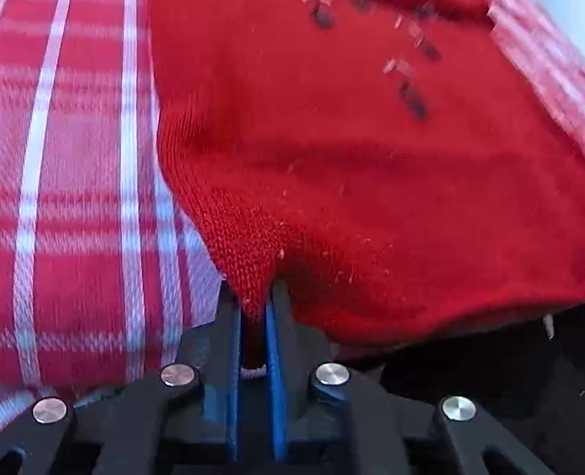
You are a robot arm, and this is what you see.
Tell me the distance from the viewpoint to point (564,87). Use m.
Roughly 0.434 m
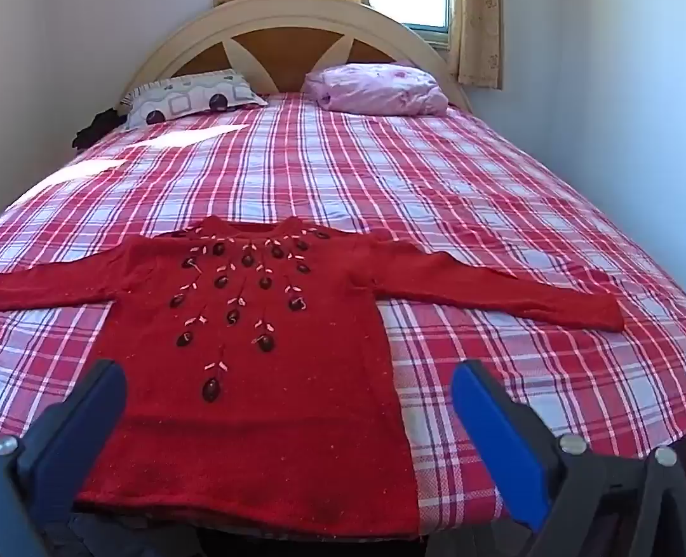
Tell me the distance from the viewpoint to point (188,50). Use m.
Roughly 1.637 m
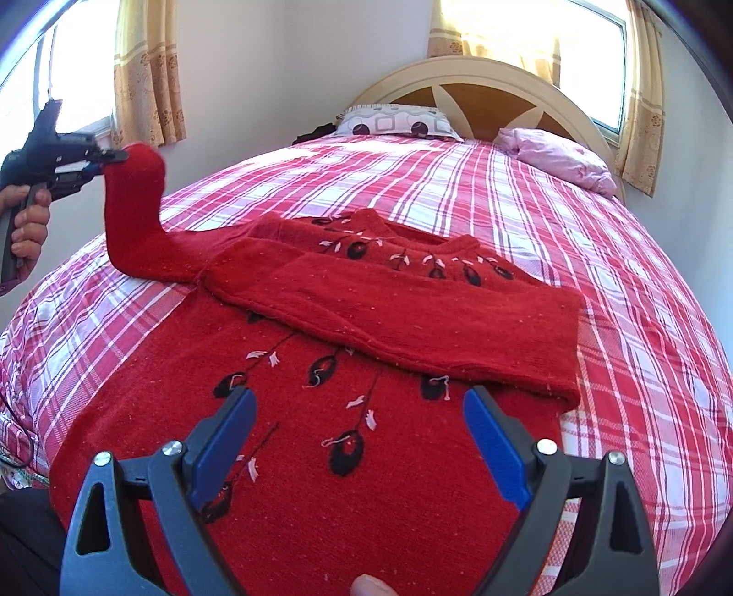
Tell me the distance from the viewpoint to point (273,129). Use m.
Roughly 1.699 m
